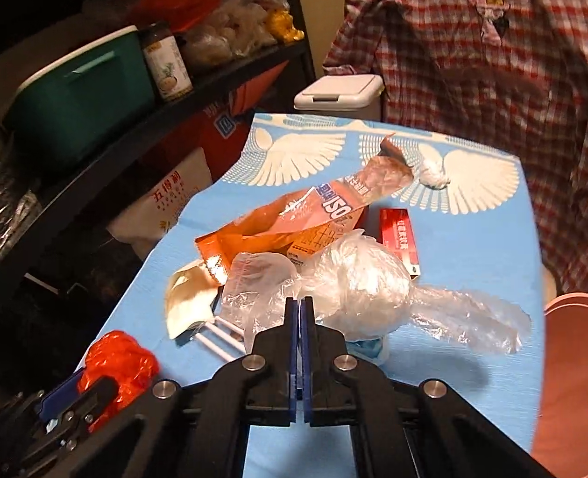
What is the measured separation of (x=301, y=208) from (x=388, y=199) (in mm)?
142

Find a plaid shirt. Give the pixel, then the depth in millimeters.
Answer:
(508, 48), 376 millimeters

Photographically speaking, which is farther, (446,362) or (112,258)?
(112,258)

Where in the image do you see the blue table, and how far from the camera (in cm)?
(502, 390), 16.2 cm

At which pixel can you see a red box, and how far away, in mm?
(399,239), 277 mm

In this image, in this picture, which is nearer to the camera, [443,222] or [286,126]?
[443,222]

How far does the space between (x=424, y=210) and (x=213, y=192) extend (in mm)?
306

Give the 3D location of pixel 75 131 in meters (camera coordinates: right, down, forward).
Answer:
(-0.314, -0.154, 0.302)

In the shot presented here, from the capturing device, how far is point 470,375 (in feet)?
0.596

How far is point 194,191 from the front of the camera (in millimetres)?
560

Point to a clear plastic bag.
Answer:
(359, 291)

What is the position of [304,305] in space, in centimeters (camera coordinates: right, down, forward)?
(0.4, 2.6, 11.2)

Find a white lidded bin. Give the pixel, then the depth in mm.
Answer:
[338, 92], 622 mm

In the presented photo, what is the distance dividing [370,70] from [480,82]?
0.319m

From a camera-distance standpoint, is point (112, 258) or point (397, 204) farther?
point (112, 258)

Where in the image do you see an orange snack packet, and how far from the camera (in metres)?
[294,225], 0.281 metres

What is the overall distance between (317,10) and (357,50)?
0.177 metres

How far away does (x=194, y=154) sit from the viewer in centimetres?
56.1

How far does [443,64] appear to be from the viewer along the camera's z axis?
545 millimetres

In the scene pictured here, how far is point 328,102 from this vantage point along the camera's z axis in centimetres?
60.2

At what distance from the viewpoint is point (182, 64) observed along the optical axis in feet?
1.371

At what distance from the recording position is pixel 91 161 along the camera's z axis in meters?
0.321

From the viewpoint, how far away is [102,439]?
0.043m
